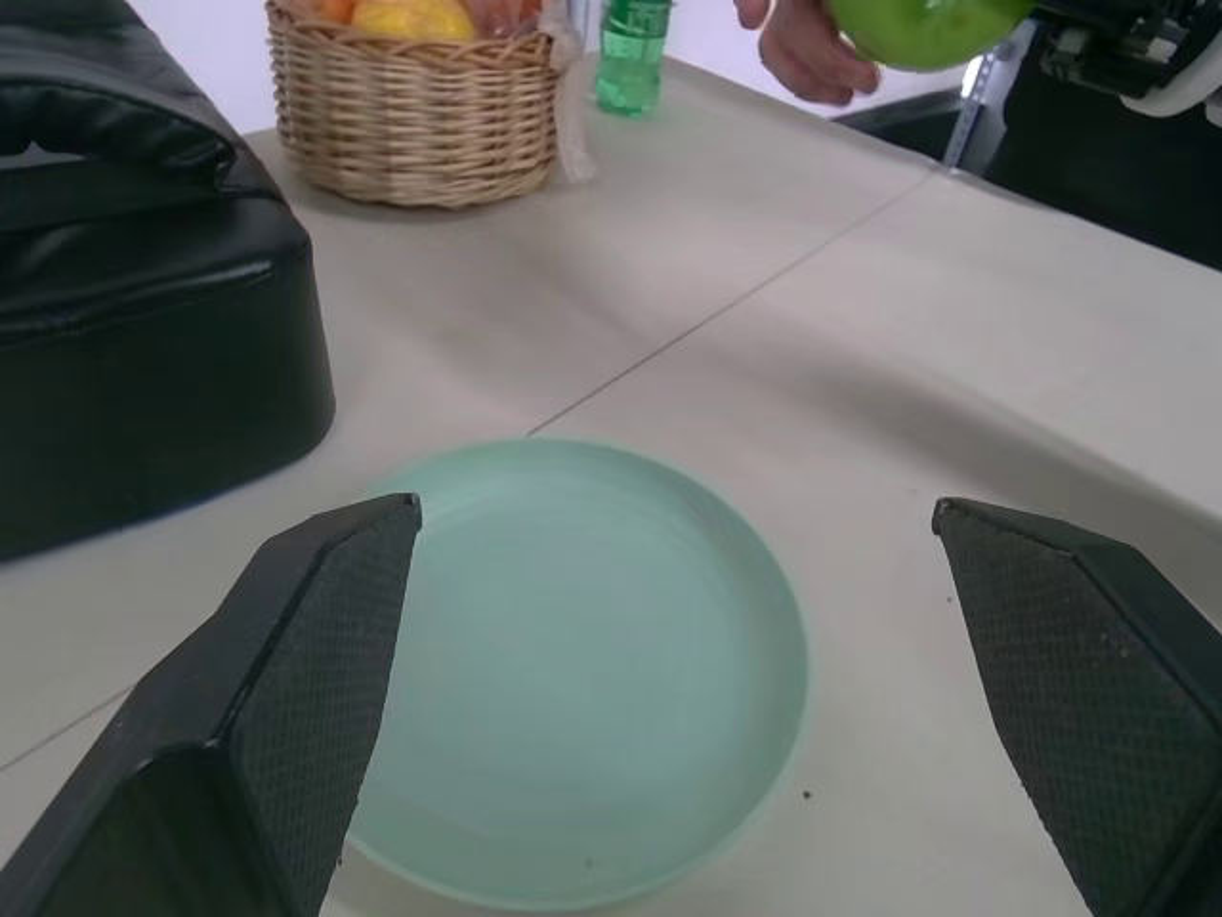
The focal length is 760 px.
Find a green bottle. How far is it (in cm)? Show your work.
Position in the image: (627, 46)
Endpoints: (600, 51), (660, 60)
Size in the image = √((660 - 600)² + (60 - 51)²) = 61 px
Physical size ≈ 5.5 cm
Distance = focal length × physical size / size in the image = 760 × 5.5 / 61 = 68.5 cm
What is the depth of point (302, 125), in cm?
48.7
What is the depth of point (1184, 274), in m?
0.613
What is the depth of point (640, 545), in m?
0.320
